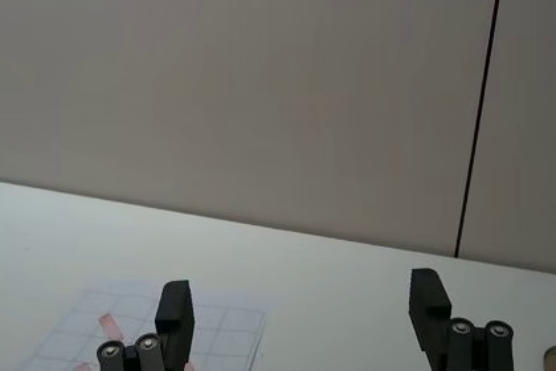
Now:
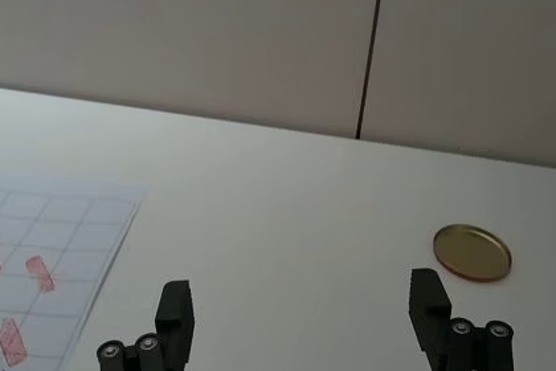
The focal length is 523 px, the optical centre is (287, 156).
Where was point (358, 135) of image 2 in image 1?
[456, 254]
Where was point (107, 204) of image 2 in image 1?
[240, 314]
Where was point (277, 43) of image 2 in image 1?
[383, 171]
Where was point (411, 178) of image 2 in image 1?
[512, 296]
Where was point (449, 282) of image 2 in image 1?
out of view
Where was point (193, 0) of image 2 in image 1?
[311, 135]
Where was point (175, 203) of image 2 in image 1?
[299, 315]
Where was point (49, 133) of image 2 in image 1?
[183, 247]
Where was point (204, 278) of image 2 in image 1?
out of view
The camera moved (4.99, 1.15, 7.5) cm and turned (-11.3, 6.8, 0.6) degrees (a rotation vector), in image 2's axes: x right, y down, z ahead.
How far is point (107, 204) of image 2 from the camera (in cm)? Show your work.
In image 1: (240, 314)
Lens distortion: small
Corrected for the turn = (240, 314) rotated by (11.3, -6.8, -0.6) degrees = (180, 209)
Disparity in x = 180 − 107 = 73 px
Pixels from centre = 180 − 287 = -107 px
Depth = (focal length × move right − pixels from centre × move ahead) ÷ disparity = (523 × 4.99 − (-107) × 7.5) ÷ 73 = (2609.77 − (-802.5)) ÷ 73 = 3412.27 ÷ 73 = 46.7 cm
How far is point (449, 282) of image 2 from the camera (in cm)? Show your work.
In image 1: out of view, so can't triangulate
Depth by eye ≈ 40.9 cm
